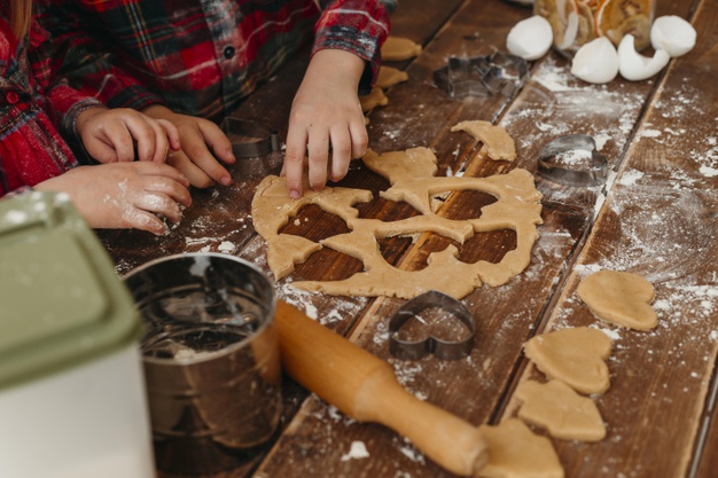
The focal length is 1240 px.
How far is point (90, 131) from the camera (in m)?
1.067
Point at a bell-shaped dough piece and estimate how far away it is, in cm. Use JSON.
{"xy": [560, 410], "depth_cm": 81.4}
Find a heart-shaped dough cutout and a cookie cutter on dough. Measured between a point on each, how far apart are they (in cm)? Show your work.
Heart-shaped dough cutout: at (572, 358), depth ≈ 85.3 cm
Cookie cutter on dough: at (482, 75), depth ≈ 122.4 cm
Gap in the image plane ≈ 24.5 cm
Depth gap = 122.4 - 85.3 = 37.1 cm
Total distance = √(gap in the image plane² + depth gap²) = √(24.5² + 37.1²) = 44.5 cm
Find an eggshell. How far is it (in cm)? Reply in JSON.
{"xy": [639, 61], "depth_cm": 122.0}
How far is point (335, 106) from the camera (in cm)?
106.0
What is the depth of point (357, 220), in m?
1.002
